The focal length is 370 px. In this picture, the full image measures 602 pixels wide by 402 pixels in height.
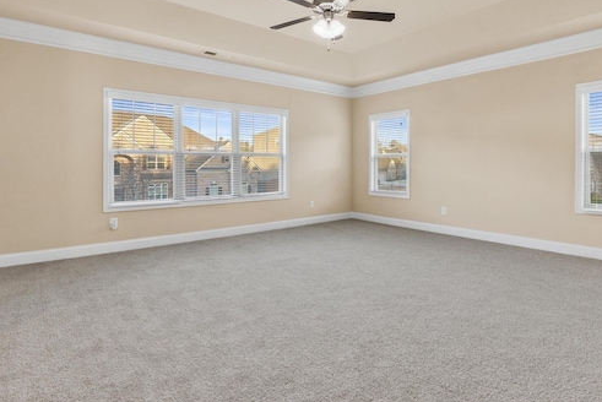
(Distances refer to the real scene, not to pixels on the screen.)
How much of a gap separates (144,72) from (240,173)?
2002mm

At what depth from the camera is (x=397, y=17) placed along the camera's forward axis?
474 centimetres

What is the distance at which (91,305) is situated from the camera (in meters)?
3.22

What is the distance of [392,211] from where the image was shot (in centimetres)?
681

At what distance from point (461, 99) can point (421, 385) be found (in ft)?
16.0

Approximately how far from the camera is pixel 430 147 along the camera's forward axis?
20.0 feet

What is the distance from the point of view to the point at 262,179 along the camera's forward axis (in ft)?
21.4

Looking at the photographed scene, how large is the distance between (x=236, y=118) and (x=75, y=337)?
13.6 ft

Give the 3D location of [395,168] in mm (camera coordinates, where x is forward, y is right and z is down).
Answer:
(6859, 1804, -621)

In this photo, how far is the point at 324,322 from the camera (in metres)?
2.73

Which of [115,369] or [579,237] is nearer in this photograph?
[115,369]

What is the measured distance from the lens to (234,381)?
2031mm

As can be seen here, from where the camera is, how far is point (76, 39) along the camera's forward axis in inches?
183

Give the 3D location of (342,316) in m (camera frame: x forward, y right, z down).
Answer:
(2.83, 0.33, 0.88)

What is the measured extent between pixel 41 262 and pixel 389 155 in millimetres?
5441

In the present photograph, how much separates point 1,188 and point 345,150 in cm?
530

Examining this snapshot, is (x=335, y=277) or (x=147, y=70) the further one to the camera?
(x=147, y=70)

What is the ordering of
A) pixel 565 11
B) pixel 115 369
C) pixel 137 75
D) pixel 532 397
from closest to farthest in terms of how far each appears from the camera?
pixel 532 397 < pixel 115 369 < pixel 565 11 < pixel 137 75

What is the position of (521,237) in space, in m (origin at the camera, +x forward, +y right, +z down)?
(4.93, 3.09, 0.50)

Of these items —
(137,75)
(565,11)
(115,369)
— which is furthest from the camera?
(137,75)

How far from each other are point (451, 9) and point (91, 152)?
16.1 feet

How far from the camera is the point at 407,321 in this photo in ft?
8.84
